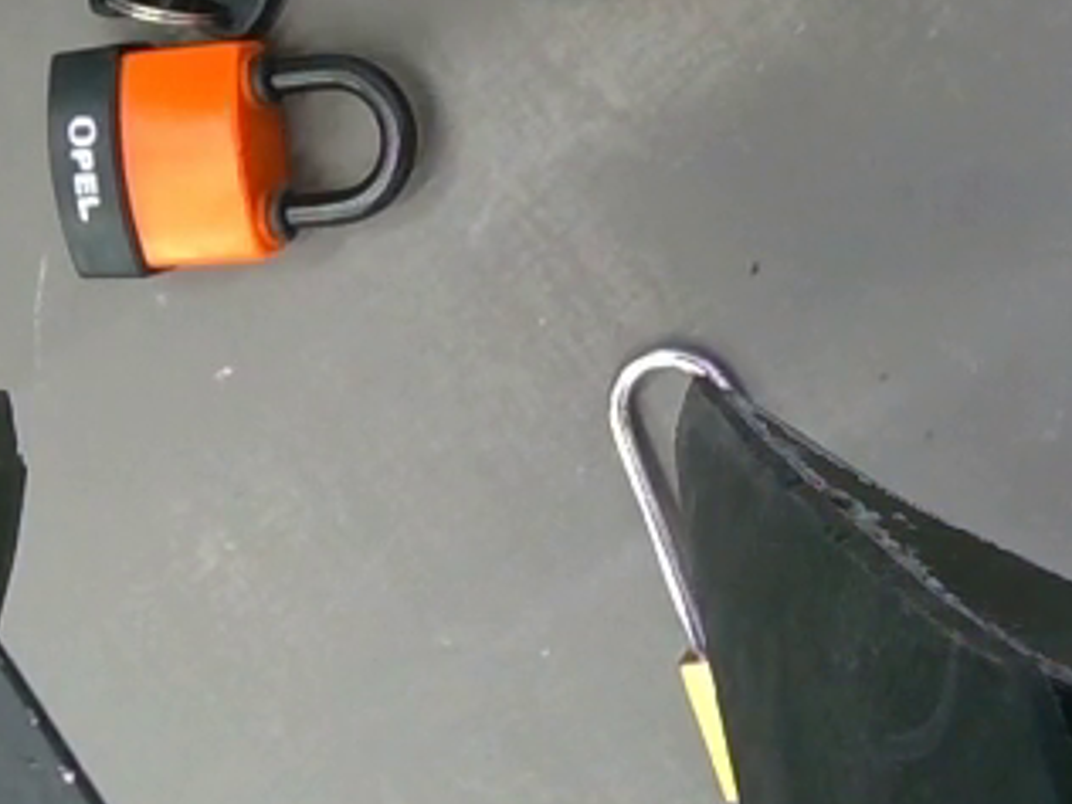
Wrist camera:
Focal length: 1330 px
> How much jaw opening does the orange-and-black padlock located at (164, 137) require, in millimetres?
~42 millimetres.
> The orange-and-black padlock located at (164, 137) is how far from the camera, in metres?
~0.252 metres.
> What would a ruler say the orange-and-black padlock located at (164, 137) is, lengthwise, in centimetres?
~7.2 centimetres.
